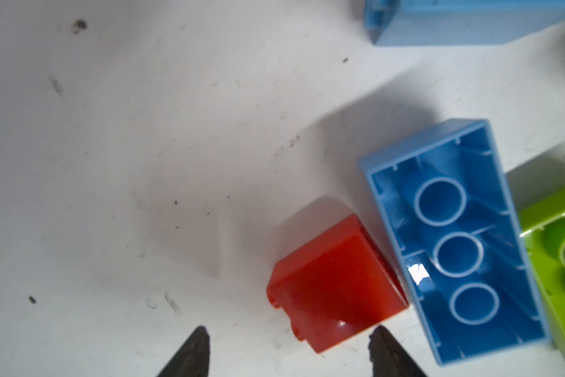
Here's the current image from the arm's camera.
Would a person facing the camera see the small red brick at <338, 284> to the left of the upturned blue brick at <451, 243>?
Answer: no
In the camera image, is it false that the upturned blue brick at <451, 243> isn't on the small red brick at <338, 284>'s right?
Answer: yes
